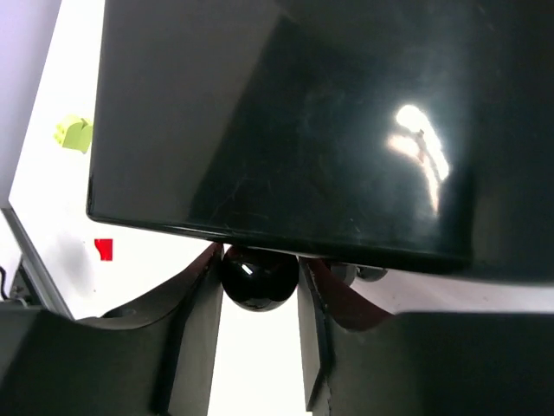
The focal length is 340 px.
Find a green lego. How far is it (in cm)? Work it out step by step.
Pixel: (74, 132)
Opposite edges: (70, 148), (78, 117)
Size in the image = √((78 - 70)² + (148 - 117)²) = 32 px
Actual size ≈ 4.9 cm
Distance from the camera = focal length × actual size / size in the image = 340 × 4.9 / 32 = 52.1 cm
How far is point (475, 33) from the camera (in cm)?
6.7
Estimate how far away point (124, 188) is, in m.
0.132
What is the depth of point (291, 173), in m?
0.089
